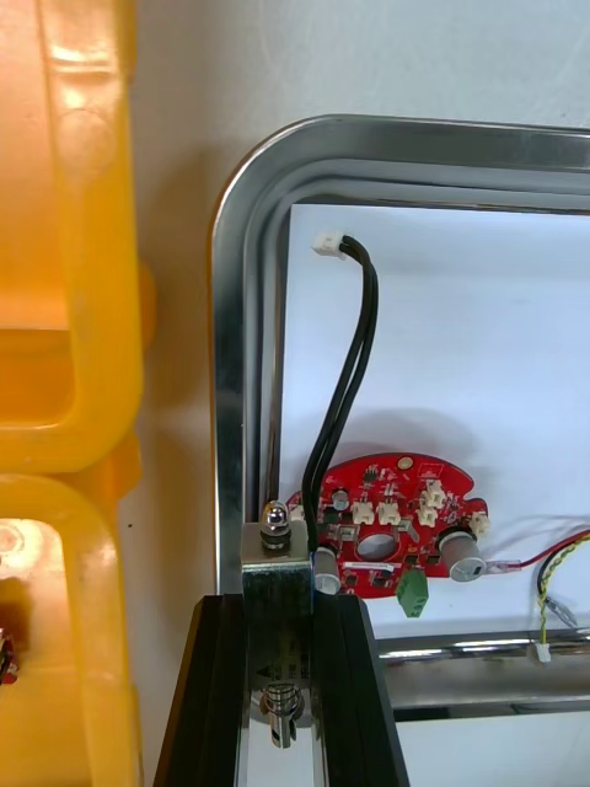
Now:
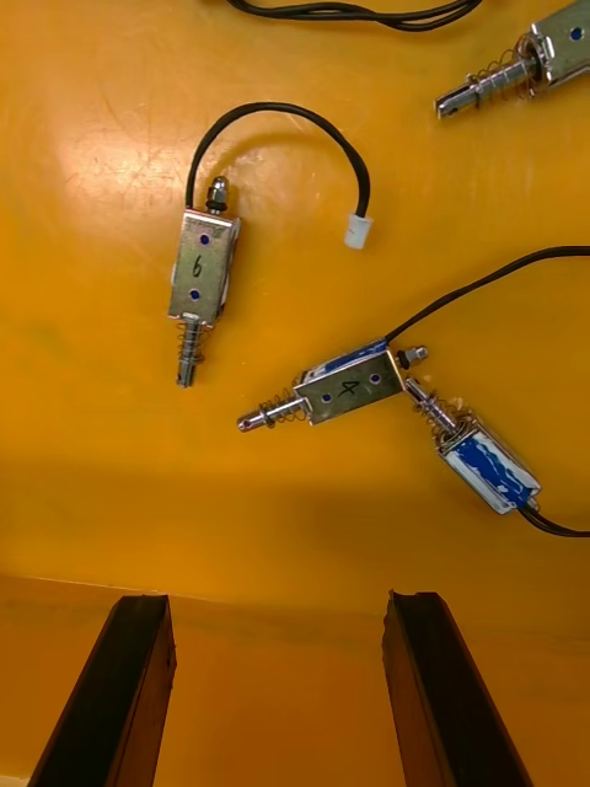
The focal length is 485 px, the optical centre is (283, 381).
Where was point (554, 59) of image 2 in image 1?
out of view
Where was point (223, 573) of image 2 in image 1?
out of view
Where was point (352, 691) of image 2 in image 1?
out of view
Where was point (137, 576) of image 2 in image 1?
out of view
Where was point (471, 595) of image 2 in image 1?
out of view
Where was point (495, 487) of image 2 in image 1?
out of view
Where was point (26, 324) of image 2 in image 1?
out of view
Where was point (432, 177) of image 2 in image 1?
out of view
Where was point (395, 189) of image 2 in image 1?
out of view
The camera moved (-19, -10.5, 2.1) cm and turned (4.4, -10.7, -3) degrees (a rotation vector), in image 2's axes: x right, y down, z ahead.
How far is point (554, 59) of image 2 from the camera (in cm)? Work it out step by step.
Match in image 1: out of view, so can't triangulate
Estimated depth: about 11.0 cm
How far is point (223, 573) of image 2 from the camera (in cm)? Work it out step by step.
Match in image 1: out of view, so can't triangulate
Estimated depth: about 18.0 cm
